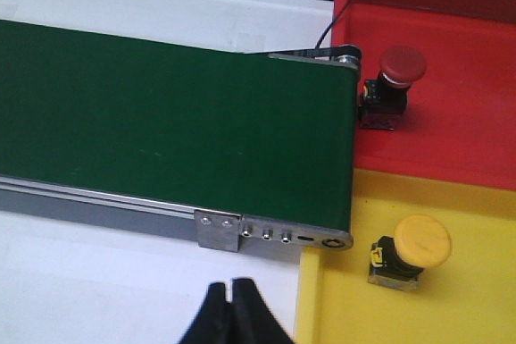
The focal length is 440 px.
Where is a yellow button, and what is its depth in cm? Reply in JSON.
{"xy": [421, 239], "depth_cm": 29.7}
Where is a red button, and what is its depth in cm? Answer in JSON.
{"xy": [403, 64], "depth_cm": 36.2}
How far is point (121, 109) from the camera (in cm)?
34.9
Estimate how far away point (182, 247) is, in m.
0.373
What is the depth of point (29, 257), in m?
0.367
